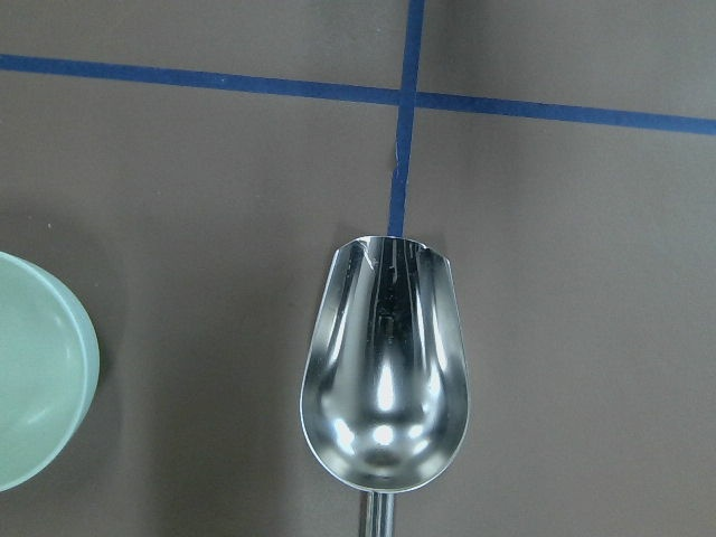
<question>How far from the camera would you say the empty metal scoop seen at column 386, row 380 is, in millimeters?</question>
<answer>304 mm.</answer>
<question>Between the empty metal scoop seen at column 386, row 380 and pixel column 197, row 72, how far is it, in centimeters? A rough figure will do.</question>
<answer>23 cm.</answer>
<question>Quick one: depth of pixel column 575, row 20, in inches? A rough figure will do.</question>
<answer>13 in.</answer>
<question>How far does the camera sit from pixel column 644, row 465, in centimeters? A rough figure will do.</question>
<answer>34 cm.</answer>
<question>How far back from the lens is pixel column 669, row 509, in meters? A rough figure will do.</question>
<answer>0.34 m.</answer>
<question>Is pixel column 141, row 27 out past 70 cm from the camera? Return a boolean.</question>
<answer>False</answer>
